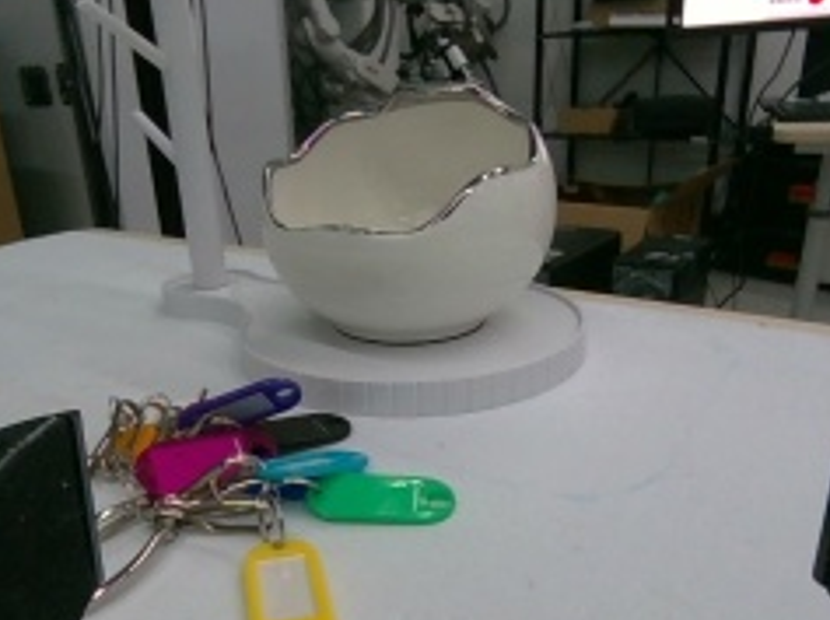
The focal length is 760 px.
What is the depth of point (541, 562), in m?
0.21
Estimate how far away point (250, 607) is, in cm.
20.4
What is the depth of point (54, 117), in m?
2.48
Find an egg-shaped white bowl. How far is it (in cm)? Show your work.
Location: (407, 232)
Edges: (281, 275), (550, 164)
Span in pixels = sqrt((550 - 281)^2 + (275 - 164)^2) = 291 px
True span ≈ 12.2 cm
Distance = focal length * true span / span in pixels = 760 * 12.2 / 291 = 31.9 cm
